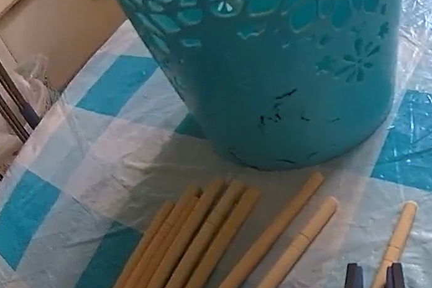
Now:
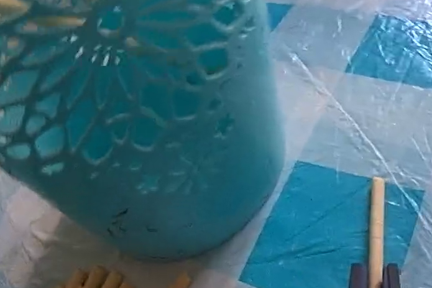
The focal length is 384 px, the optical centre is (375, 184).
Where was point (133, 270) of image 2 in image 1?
[257, 178]
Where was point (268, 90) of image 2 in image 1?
[400, 19]
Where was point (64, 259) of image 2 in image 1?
[171, 179]
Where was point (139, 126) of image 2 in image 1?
[339, 7]
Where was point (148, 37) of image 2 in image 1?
out of view
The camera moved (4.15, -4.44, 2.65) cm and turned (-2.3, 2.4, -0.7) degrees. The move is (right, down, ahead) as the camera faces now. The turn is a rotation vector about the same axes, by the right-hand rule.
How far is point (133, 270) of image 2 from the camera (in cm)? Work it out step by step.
Match in image 1: (257, 178)
Lens distortion: too large to triangulate
Depth ≈ 13.1 cm
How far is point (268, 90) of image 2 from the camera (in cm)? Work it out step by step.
Match in image 1: (400, 19)
Lens distortion: too large to triangulate
Depth ≈ 12.4 cm
